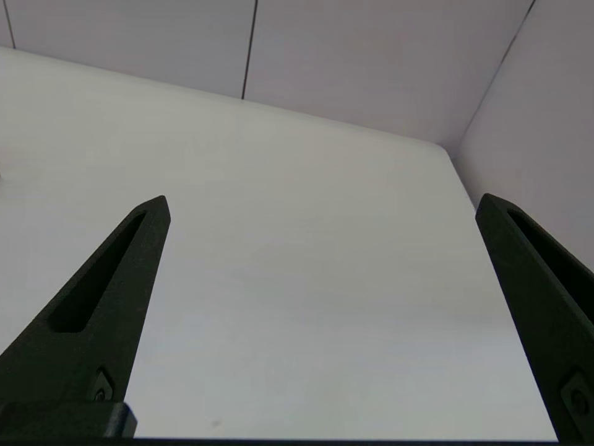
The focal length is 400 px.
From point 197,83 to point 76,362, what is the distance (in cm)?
64.7

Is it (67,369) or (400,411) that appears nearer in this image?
(67,369)

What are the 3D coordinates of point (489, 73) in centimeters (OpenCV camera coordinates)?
(29.0, -22.6, 61.1)

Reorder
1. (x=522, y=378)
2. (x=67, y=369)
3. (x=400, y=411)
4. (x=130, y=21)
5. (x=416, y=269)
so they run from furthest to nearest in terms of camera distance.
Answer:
1. (x=130, y=21)
2. (x=416, y=269)
3. (x=522, y=378)
4. (x=400, y=411)
5. (x=67, y=369)

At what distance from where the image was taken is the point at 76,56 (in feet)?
2.084

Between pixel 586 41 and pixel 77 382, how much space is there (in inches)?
22.19

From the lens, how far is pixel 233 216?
0.422 m

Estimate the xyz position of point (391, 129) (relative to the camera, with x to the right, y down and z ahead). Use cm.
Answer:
(15.8, -15.8, 67.8)

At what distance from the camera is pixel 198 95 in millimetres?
648

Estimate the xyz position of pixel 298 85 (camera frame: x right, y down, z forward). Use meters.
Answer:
(0.002, -0.220, 0.639)

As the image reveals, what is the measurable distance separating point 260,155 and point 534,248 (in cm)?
45.7

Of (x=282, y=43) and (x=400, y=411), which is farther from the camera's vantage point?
(x=282, y=43)

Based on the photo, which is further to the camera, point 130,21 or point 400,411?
point 130,21

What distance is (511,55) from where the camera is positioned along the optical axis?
582 millimetres

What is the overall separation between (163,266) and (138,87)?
39.9 centimetres

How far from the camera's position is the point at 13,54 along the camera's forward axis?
0.627 metres

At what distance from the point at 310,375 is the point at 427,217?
11.26 inches

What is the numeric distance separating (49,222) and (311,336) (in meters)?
0.259

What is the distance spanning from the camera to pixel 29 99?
1.737 ft

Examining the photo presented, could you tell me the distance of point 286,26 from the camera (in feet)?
1.914

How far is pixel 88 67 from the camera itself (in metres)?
0.645

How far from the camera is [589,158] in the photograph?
0.403 m

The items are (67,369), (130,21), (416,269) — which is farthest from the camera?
(130,21)
